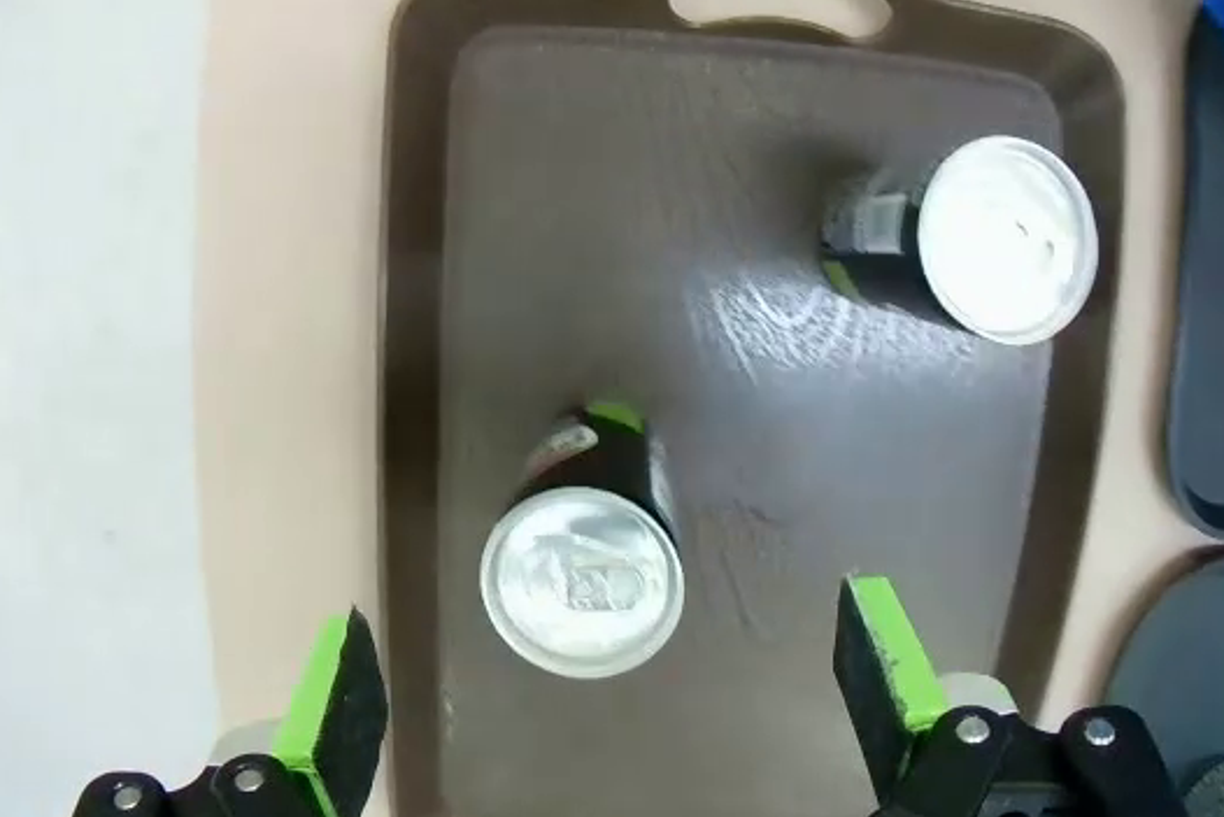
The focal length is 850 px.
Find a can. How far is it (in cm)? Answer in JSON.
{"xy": [582, 571], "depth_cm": 21.3}
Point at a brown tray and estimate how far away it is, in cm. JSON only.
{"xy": [613, 168], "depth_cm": 31.4}
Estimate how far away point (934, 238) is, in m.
0.194
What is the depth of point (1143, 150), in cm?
30.0
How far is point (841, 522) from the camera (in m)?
0.328
